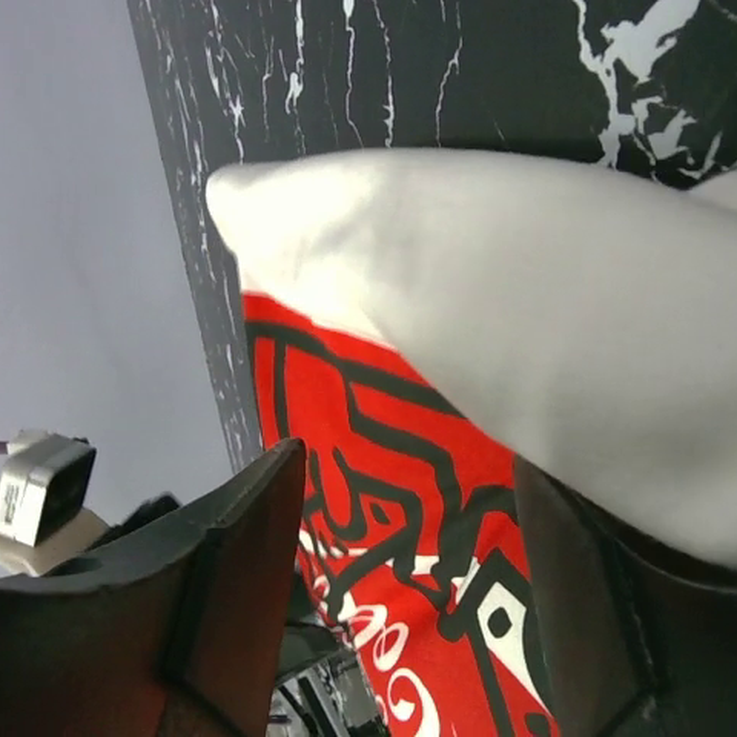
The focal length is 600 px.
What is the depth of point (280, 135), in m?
0.256
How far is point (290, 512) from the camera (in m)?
0.131
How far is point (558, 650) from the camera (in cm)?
10.9
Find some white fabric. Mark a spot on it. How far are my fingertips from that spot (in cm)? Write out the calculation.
Where the fingertips would meet: at (408, 453), depth ≈ 14.9 cm
White fabric: at (688, 353), depth ≈ 9.1 cm
Ahead = object depth - fingertip depth = 9.1 - 14.9 = -5.8 cm
Right of the fingertips ≈ 4.3 cm
Down from the fingertips ≈ -2.3 cm
Total distance = √(ahead² + right² + down²) = √((-5.8)² + 4.3² + (-2.3)²) = 7.6 cm
